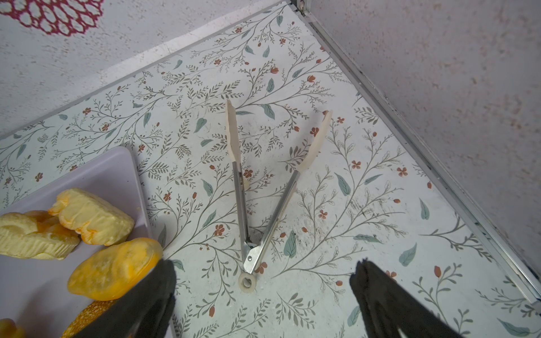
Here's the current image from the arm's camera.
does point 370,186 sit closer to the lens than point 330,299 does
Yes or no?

no

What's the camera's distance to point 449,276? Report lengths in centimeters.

22.4

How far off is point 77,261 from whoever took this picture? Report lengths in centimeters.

29.1

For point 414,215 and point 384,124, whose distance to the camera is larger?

point 384,124

